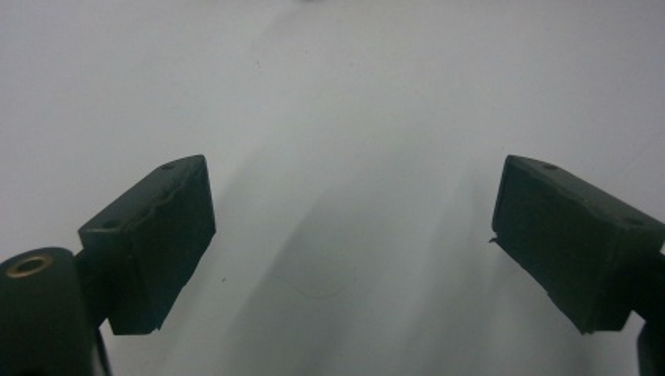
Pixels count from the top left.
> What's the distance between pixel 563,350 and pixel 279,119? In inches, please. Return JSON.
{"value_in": 4.9}
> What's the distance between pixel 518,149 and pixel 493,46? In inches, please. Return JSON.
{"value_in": 2.1}
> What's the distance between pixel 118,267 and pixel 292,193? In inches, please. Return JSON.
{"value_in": 2.8}
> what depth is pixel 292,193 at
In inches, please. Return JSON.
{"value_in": 5.1}
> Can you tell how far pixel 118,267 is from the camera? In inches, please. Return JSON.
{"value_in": 2.4}
